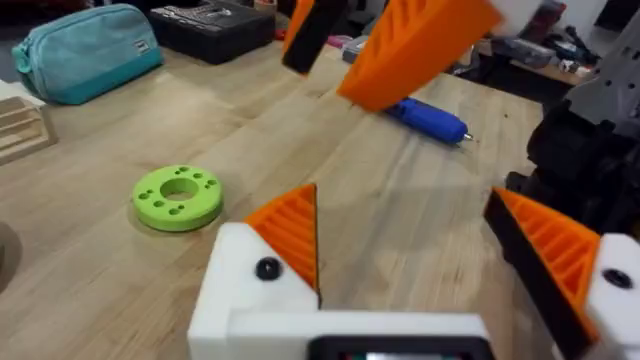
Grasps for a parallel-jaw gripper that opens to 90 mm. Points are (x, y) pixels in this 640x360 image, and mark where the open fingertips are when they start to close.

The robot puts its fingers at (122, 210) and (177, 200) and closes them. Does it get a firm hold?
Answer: Yes

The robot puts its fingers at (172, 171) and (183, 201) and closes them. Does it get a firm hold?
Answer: Yes

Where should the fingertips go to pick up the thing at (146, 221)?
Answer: [[168, 249], [180, 196]]

